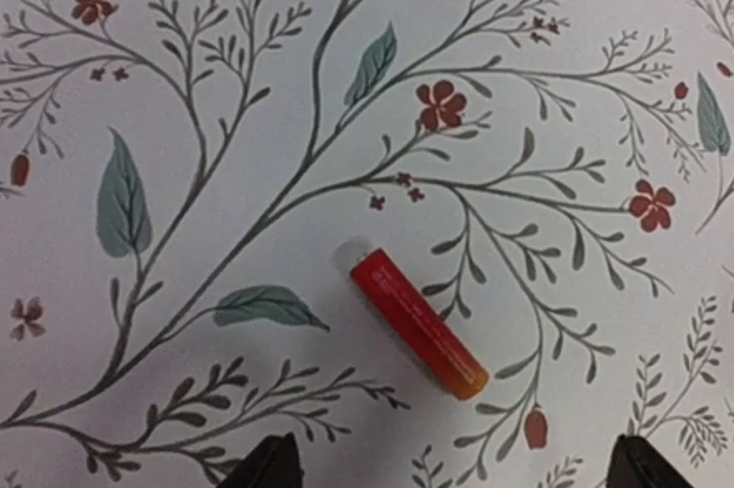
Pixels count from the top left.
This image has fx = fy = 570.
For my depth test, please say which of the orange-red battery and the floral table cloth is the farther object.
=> floral table cloth
